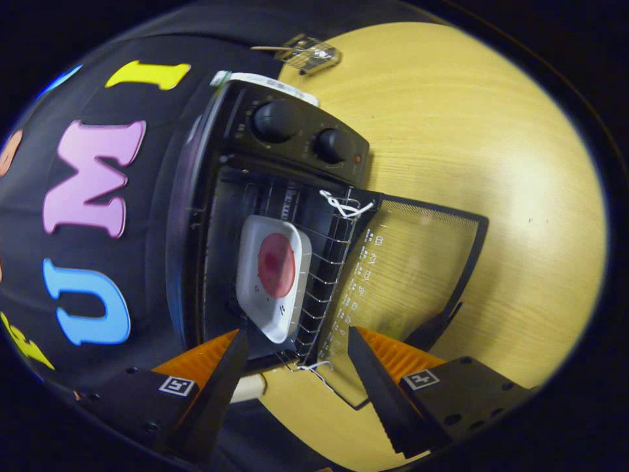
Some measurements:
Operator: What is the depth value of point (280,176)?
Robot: Roughly 0.166 m
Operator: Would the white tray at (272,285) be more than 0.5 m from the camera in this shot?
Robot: No
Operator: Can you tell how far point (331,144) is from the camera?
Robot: Roughly 0.167 m
